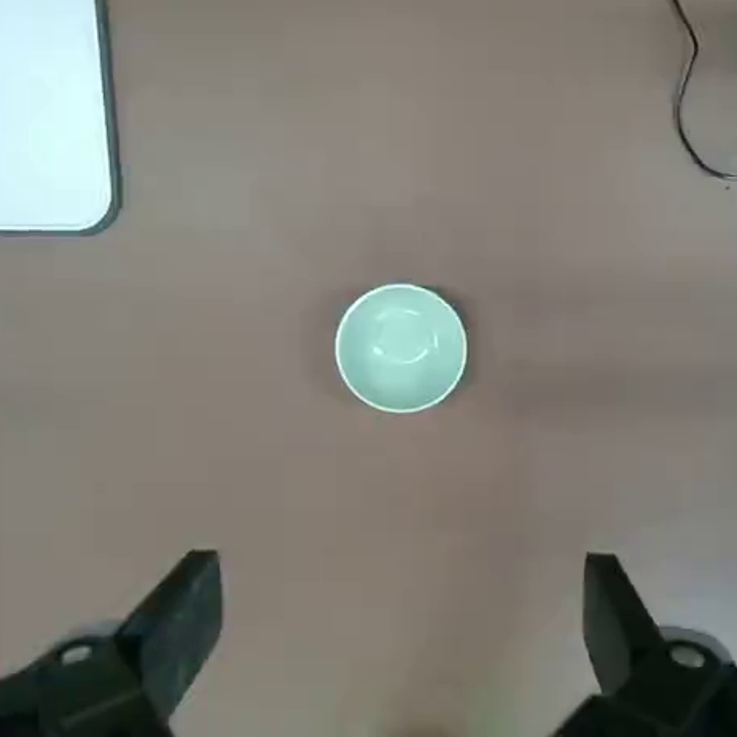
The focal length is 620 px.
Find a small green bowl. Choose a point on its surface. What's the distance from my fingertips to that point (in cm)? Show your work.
Where the fingertips would meet: at (406, 564), depth ≈ 15.6 cm
Small green bowl: at (401, 339), depth ≈ 60.1 cm
Forward = object depth - fingertip depth = 60.1 - 15.6 = 44.5 cm
Right of the fingertips ≈ -2.8 cm
Down from the fingertips ≈ -7.4 cm
Straight-line distance = √(forward² + right² + down²) = √(44.5² + (-2.8)² + (-7.4)²) = 45.2 cm
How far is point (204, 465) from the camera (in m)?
0.642
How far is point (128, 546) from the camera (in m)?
0.658
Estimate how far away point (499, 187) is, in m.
0.594
